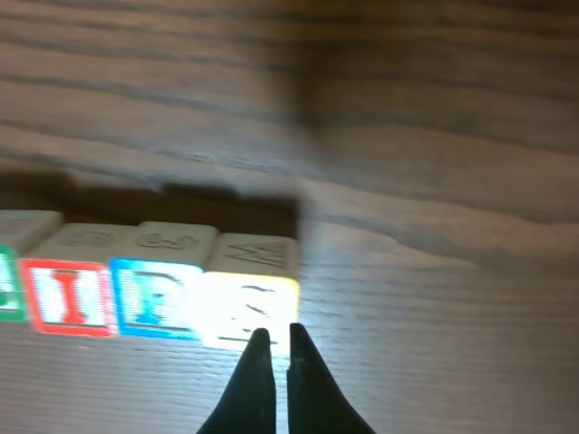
Is my end effector aligned on the block @ [159, 261] inside 2 centimeters?
Answer: No
For this image, determine the depth of the block @ [159, 261].
Answer: The camera depth at the block @ [159, 261] is 12.4 centimeters.
